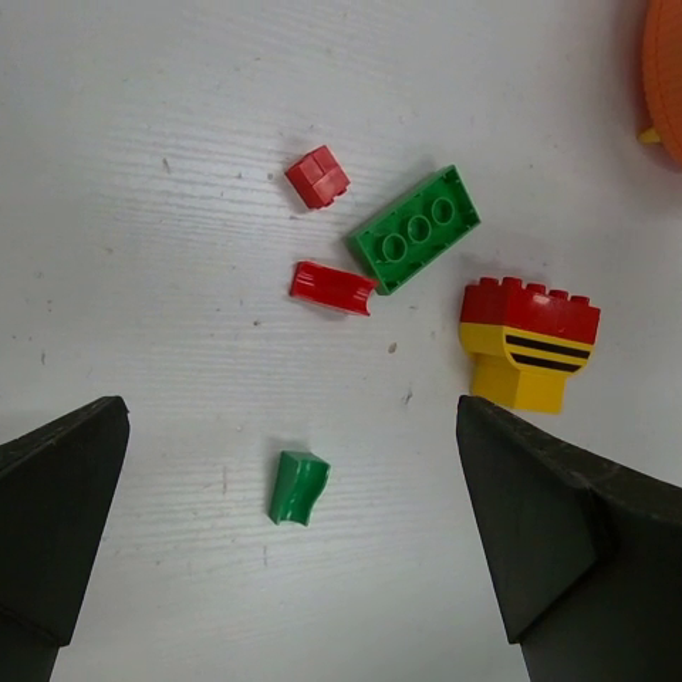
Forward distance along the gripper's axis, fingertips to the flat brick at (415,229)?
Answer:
12.4 cm.
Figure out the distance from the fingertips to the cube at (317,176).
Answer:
approx 12.0 cm
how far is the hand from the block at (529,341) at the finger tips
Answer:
About 16.2 cm straight-line.
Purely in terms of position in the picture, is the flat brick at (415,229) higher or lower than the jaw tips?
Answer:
In the picture, the flat brick at (415,229) appears higher than the jaw tips.
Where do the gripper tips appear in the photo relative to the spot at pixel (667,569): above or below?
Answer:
In the photo, the gripper tips are above the spot at pixel (667,569).
